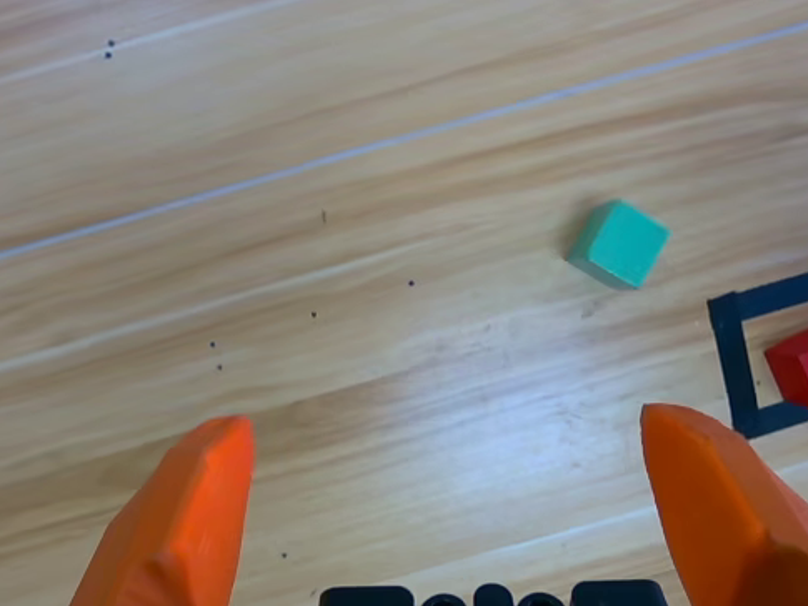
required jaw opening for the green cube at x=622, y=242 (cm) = 5
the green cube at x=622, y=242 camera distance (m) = 0.39
